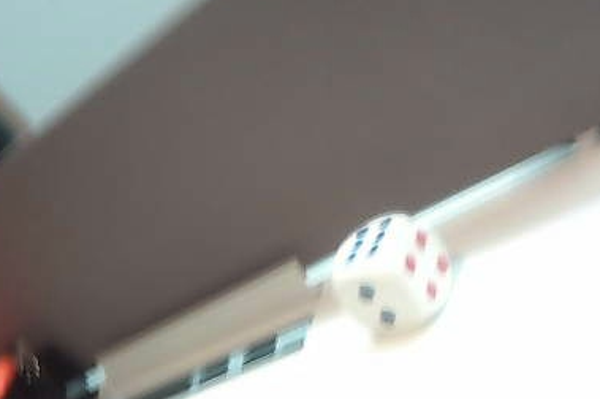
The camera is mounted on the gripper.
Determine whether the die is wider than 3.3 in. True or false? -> True.
